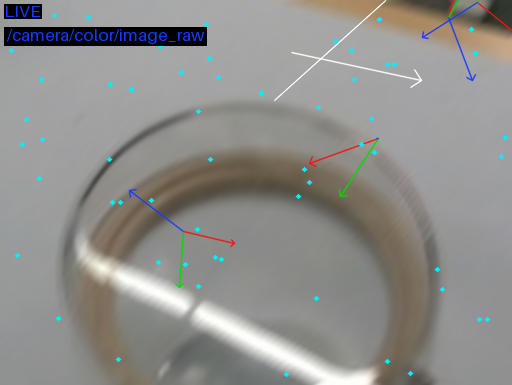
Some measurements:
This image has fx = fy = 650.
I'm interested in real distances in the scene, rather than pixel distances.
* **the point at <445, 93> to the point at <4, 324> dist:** 22.5 centimeters
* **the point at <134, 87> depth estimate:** 32.0 centimeters
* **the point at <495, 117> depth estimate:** 30.6 centimeters
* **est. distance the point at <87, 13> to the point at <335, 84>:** 14.8 centimeters
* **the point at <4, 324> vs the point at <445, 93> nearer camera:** the point at <4, 324>
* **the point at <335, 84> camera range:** 32.0 centimeters
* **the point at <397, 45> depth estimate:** 33.9 centimeters
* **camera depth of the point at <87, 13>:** 36.0 centimeters
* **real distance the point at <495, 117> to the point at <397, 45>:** 6.4 centimeters
